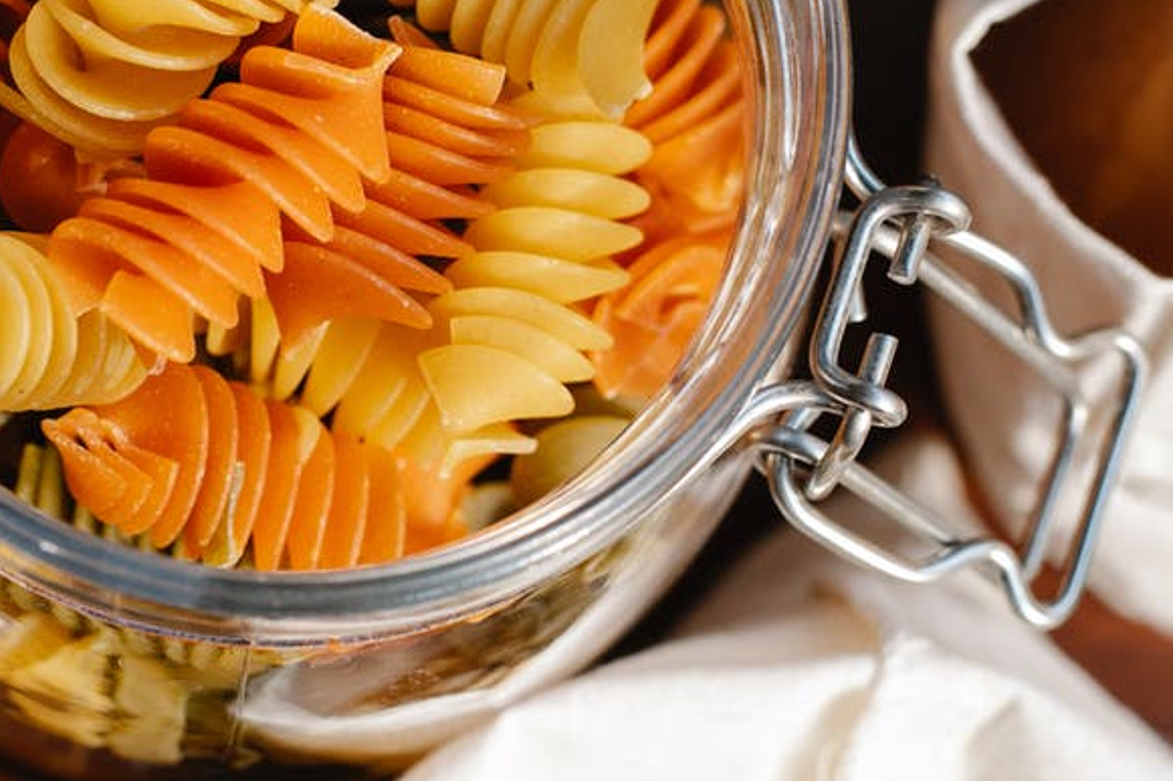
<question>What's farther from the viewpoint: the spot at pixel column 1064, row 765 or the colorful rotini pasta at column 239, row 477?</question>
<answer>Given the spot at pixel column 1064, row 765 and the colorful rotini pasta at column 239, row 477, the farther one from the lens is the spot at pixel column 1064, row 765.</answer>
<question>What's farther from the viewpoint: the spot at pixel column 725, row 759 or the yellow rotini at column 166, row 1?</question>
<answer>Given the spot at pixel column 725, row 759 and the yellow rotini at column 166, row 1, the farther one from the lens is the spot at pixel column 725, row 759.</answer>
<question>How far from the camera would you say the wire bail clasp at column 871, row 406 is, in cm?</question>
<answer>From where the picture was taken, the wire bail clasp at column 871, row 406 is about 24.3 cm away.</answer>
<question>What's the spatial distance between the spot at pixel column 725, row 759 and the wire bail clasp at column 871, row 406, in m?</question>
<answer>Straight-line distance, the spot at pixel column 725, row 759 to the wire bail clasp at column 871, row 406: 0.063 m.</answer>
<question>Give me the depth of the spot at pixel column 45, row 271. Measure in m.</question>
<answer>In this image, the depth of the spot at pixel column 45, row 271 is roughly 0.227 m.</answer>
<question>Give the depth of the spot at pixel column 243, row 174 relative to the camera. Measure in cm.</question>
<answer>The camera is separated from the spot at pixel column 243, row 174 by 22.6 cm.</answer>
